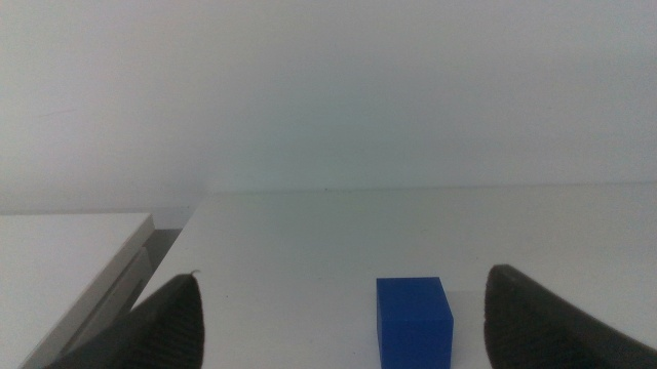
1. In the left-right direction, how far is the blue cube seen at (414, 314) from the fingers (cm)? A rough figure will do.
right by 6
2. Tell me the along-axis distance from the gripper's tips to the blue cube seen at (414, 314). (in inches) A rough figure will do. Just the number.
7
